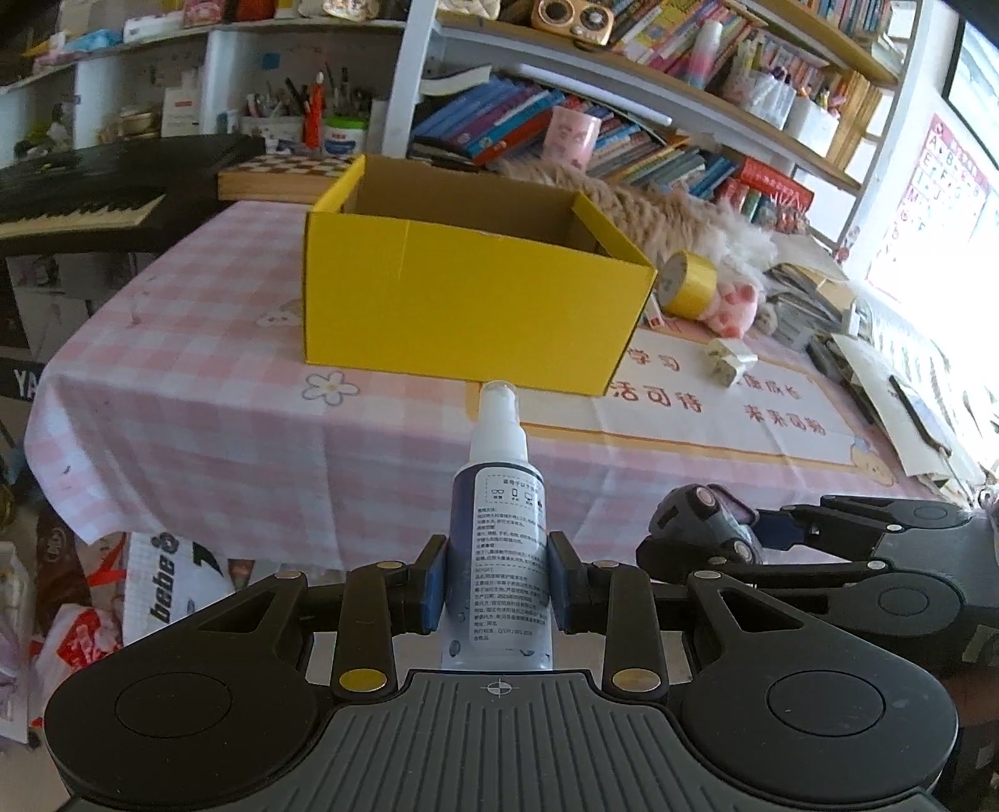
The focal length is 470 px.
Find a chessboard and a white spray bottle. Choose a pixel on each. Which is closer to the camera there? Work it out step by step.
Chessboard: pixel (282, 178), depth ≈ 53.1 cm
White spray bottle: pixel (494, 624), depth ≈ 11.0 cm
Depths: 11.0 < 53.1
Closer: white spray bottle
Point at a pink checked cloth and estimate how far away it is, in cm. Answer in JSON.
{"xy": [178, 415], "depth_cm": 27.0}
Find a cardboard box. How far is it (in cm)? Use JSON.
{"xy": [435, 272], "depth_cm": 27.9}
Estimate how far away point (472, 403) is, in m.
0.327
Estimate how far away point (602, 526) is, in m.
0.358
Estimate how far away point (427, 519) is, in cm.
34.4
